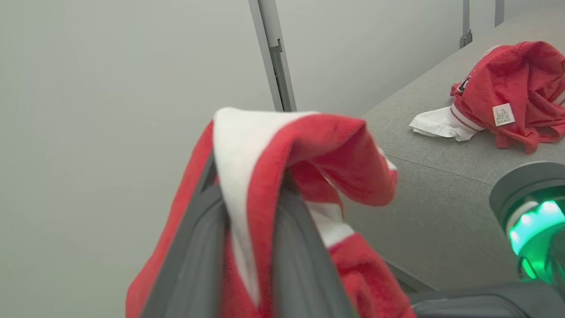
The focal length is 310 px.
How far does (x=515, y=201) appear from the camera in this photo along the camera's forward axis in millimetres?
155

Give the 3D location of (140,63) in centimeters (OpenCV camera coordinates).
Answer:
(-26.2, -17.7, 53.9)

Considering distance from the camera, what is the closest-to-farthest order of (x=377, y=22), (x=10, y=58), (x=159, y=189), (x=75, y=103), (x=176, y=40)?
(x=10, y=58) → (x=75, y=103) → (x=176, y=40) → (x=159, y=189) → (x=377, y=22)

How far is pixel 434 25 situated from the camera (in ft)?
4.018

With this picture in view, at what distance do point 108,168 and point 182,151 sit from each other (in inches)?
5.87

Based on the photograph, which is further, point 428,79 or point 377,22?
point 377,22

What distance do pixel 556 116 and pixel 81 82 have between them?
2.292 feet

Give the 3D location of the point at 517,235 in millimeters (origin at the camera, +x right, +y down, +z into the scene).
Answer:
(109, 35, 156)

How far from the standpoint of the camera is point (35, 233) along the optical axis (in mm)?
502

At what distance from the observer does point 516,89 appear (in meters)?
0.413

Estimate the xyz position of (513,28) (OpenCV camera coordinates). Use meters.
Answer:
(0.598, -0.335, 0.803)

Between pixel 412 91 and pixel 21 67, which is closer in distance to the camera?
pixel 21 67

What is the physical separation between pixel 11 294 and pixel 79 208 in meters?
0.176

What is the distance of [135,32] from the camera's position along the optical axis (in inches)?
20.37

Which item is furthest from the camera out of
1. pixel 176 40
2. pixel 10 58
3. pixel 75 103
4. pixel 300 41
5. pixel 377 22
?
pixel 377 22

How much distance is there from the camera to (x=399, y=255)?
1.876 ft

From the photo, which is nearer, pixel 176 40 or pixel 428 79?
pixel 176 40

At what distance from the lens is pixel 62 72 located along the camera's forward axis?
0.461 metres

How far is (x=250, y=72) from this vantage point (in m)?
0.713

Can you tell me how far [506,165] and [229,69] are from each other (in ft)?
1.707

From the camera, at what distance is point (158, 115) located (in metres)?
0.591

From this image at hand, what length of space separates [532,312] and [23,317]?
0.721 m

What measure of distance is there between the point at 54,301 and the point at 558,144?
83.3 centimetres
